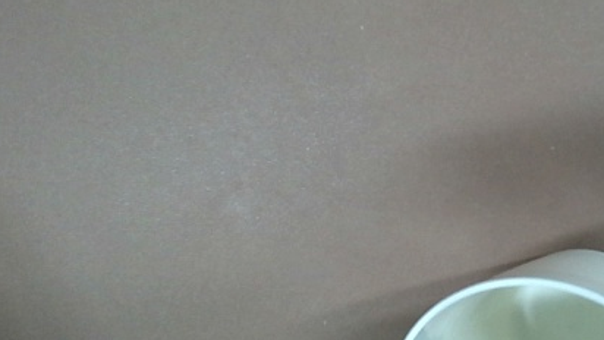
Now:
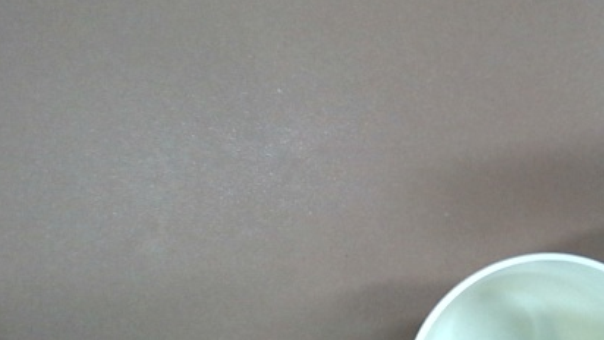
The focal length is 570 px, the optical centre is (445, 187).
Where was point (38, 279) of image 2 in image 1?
[121, 248]
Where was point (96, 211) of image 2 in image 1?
[175, 172]
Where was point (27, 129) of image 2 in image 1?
[95, 89]
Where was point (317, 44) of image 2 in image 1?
out of view
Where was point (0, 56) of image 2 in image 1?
[61, 13]
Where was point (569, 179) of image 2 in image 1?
out of view
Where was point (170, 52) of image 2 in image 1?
out of view
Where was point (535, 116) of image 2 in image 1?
out of view
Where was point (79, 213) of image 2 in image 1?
[158, 175]
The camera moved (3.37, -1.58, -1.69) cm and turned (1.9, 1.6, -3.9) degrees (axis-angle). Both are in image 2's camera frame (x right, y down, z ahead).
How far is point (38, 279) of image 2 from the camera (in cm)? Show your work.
Match in image 1: (121, 248)
Lens distortion: small
With the camera's turn undone = (121, 248) rotated by (-1.9, -1.6, 3.9) degrees = (94, 245)
Shift in x = 94 - 38 = 56 px
Pixels from centre = 94 - 445 = -351 px
Depth = (focal length · move right - pixels from centre · move ahead) / shift = (570 · 3.37 - (-351) · (-1.69)) / 56 = (1920.9 - 593.19) / 56 = 1327.71 / 56 = 23.7 cm
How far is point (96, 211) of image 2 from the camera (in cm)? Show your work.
Match in image 1: (175, 172)
Lens distortion: small
With the camera's turn undone = (175, 172) rotated by (-1.9, -1.6, 3.9) degrees = (157, 172)
Shift in x = 157 - 96 = 61 px
Pixels from centre = 157 - 445 = -288 px
Depth = (focal length · move right - pixels from centre · move ahead) / shift = (570 · 3.37 - (-288) · (-1.69)) / 61 = (1920.9 - 486.72) / 61 = 1434.18 / 61 = 23.5 cm
